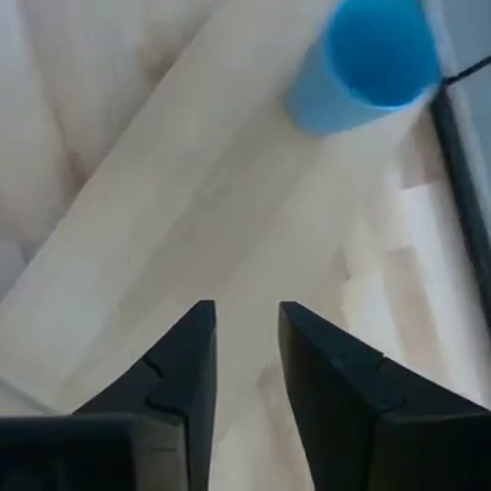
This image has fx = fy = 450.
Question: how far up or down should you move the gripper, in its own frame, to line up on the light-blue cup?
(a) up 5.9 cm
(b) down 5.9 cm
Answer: (a)

